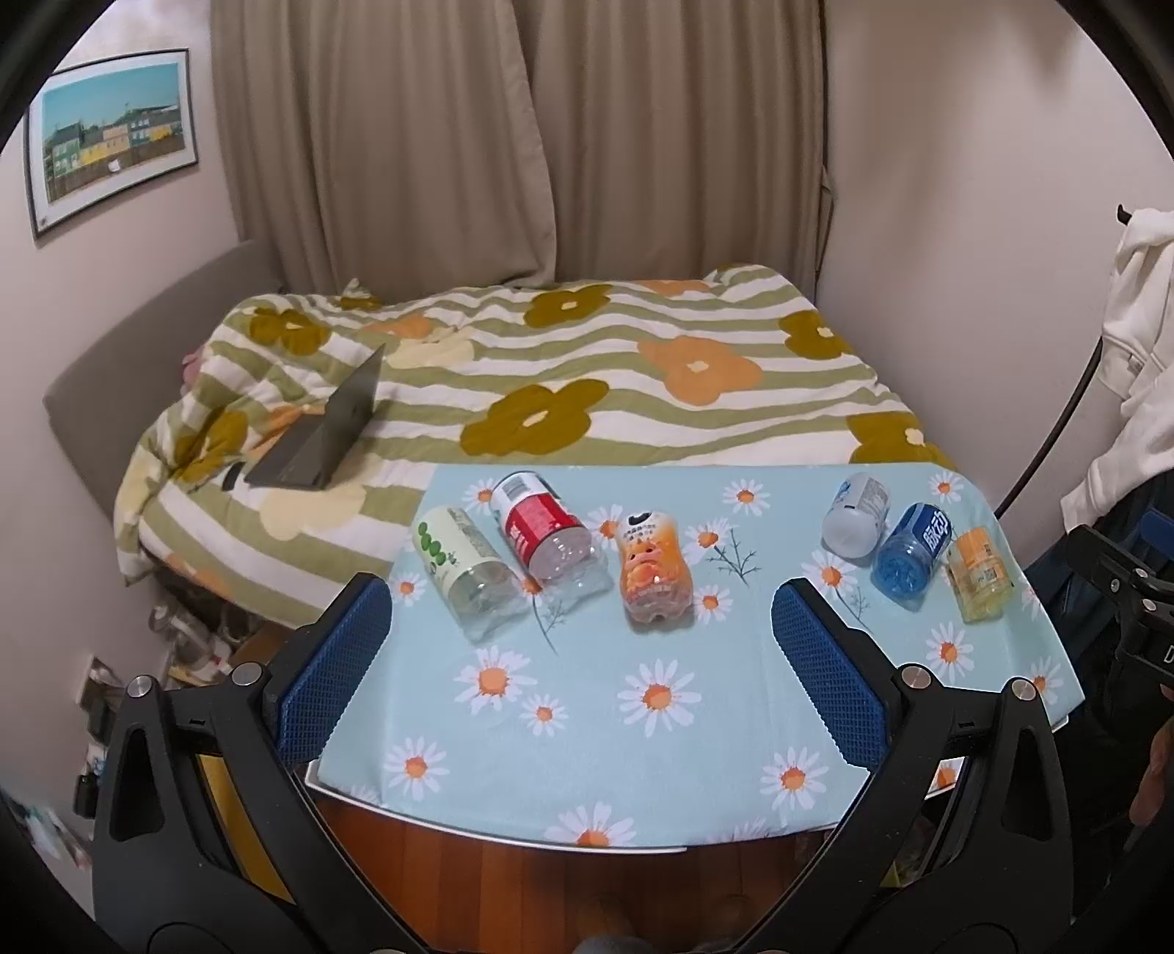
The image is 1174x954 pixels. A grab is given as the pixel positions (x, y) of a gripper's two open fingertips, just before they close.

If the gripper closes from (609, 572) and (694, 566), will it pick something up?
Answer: Yes

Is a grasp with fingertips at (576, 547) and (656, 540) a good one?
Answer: No

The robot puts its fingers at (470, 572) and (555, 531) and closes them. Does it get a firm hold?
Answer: No

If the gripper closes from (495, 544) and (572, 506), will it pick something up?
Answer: Yes

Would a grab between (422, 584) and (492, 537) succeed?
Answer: Yes

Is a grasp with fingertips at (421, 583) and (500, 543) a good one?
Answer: Yes

